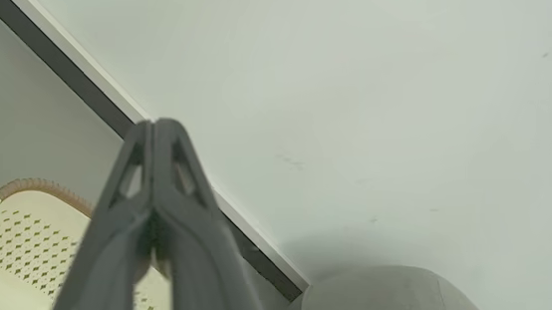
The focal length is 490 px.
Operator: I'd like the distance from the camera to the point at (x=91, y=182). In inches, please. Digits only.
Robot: 26.3
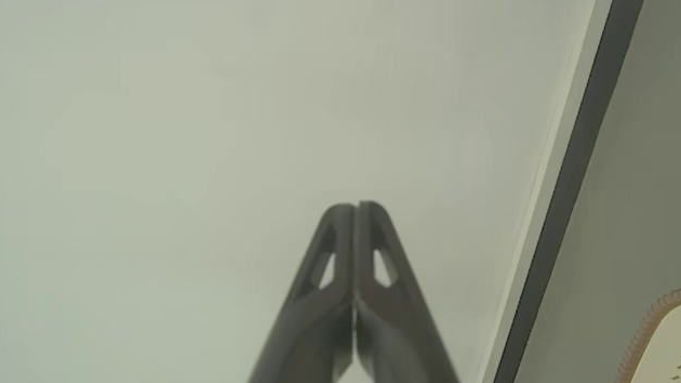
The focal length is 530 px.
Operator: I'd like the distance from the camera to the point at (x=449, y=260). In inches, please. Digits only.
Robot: 29.7
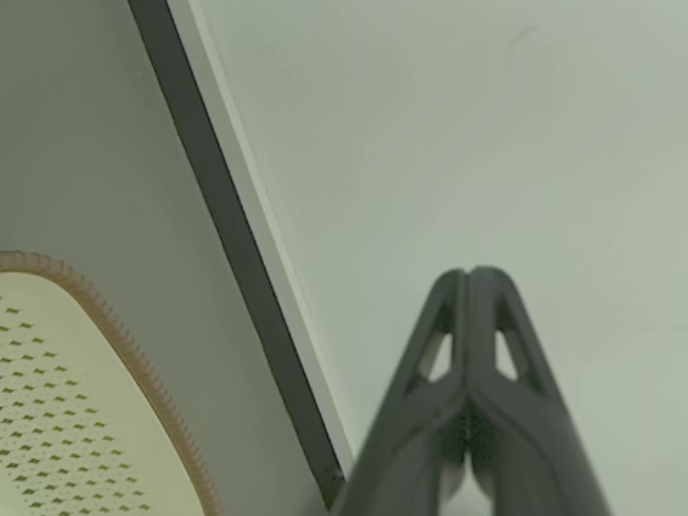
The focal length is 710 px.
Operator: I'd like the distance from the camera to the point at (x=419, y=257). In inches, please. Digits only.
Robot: 29.4
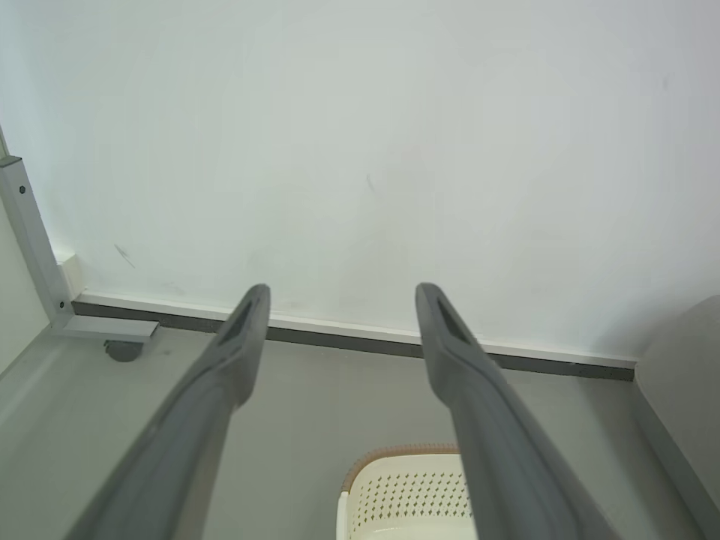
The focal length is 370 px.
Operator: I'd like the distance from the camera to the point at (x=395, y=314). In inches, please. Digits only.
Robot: 28.8
